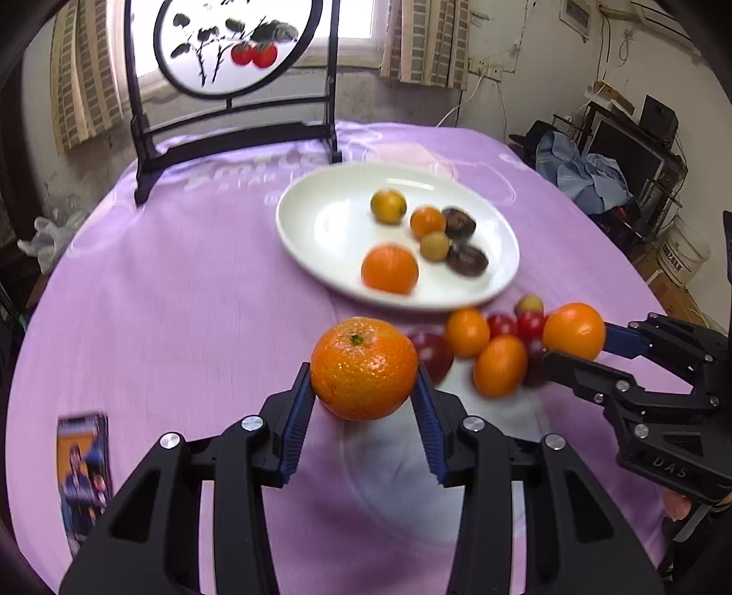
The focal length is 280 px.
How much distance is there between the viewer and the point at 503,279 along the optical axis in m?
0.225

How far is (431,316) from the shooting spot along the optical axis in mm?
230

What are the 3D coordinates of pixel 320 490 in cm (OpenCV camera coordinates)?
(-2.5, 11.4, 14.1)

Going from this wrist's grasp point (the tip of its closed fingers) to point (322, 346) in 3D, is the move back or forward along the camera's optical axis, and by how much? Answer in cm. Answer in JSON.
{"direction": "back", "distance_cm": 2.6}

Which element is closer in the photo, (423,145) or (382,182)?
(382,182)

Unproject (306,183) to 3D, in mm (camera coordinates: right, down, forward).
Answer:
(-64, -137, 303)

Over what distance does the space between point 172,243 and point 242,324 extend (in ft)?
0.519

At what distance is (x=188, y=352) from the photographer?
190 mm

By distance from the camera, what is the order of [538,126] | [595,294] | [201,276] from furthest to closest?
[538,126]
[595,294]
[201,276]

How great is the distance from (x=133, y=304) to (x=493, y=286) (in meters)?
0.341

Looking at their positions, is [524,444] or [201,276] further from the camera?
[201,276]

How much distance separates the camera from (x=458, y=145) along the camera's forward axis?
49.5 centimetres

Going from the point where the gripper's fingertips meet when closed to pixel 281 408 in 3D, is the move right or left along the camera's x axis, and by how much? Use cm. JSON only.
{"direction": "left", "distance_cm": 2.6}

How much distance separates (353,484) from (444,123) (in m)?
1.271

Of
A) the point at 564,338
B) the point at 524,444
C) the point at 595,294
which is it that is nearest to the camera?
the point at 524,444

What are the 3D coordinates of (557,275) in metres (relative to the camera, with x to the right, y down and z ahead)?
(0.236, -0.031, 0.279)

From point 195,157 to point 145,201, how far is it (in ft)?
0.379

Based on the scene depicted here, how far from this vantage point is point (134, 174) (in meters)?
0.388

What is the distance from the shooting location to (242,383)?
0.181m

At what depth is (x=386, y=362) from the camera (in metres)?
0.099

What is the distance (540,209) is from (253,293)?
43.3 centimetres

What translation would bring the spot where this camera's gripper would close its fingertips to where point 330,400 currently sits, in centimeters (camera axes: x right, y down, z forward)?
(-1.2, 0.2, -3.1)

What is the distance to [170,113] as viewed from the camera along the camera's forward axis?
68.9 cm

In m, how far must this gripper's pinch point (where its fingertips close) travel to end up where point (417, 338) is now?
0.060

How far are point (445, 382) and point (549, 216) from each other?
1.160ft

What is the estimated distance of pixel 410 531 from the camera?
4.92 inches

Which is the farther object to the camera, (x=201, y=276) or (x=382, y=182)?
(x=382, y=182)
